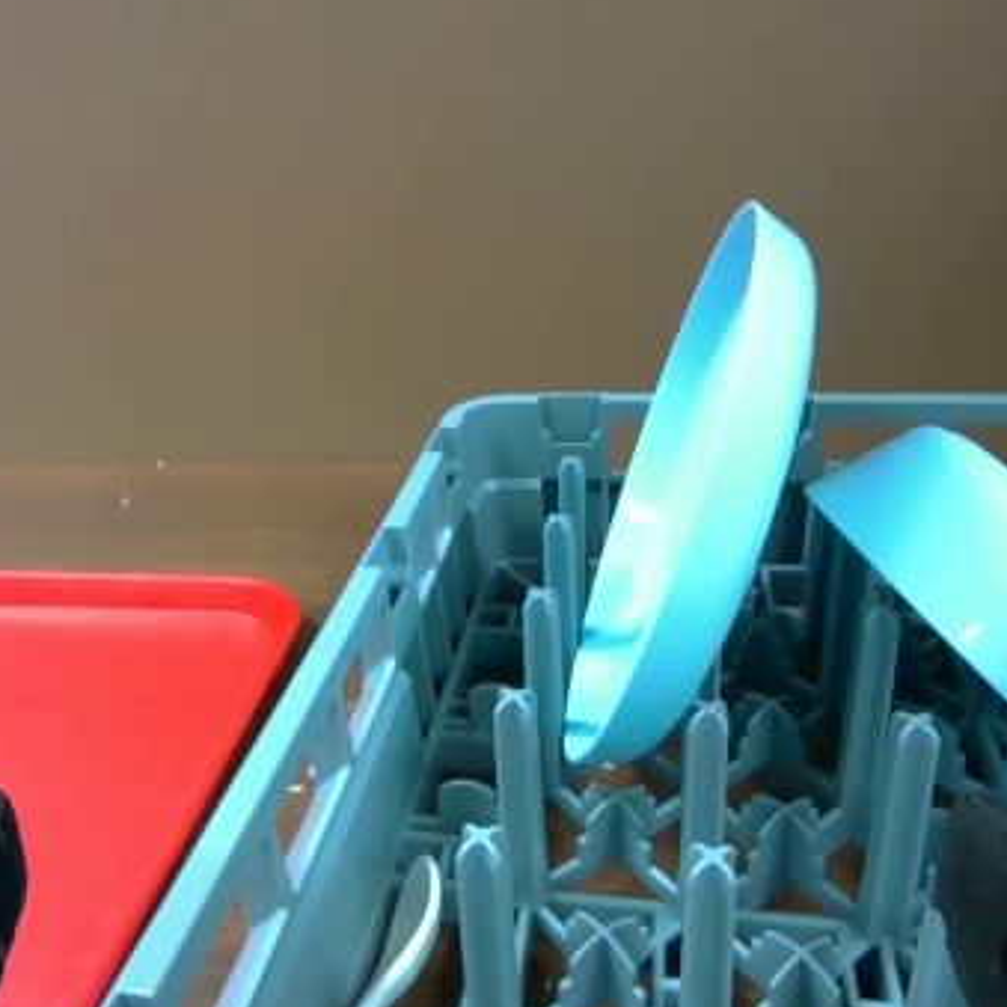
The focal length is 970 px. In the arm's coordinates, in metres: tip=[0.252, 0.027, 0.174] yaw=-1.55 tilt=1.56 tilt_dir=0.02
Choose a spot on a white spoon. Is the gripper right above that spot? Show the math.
White spoon: pixel (411, 934)
Spot straight below the gripper: below the image
Offset right in the image: about -0.031 m
Offset up in the image: about 0.127 m
Image right, in the arm's axes = (cos(yaw), sin(yaw)) = (cos(-1.55), sin(-1.55)) = (0.021, -1.000)
Image up, in the arm's axes = (-sin(yaw), cos(yaw)) = (1.000, 0.021)
Move = offset right * image right + offset up * image up = -0.031 * (0.021, -1.000) + 0.127 * (1.000, 0.021) = (0.126, 0.034) m
Target = tip + move = (0.252, 0.027) + (0.126, 0.034) = (0.378, 0.061) m
Distance to move = sqrt(0.126^2 + 0.034^2) = 0.131 m
Lined up (within 0.02 m)? 0.131 >= 0.02, so no
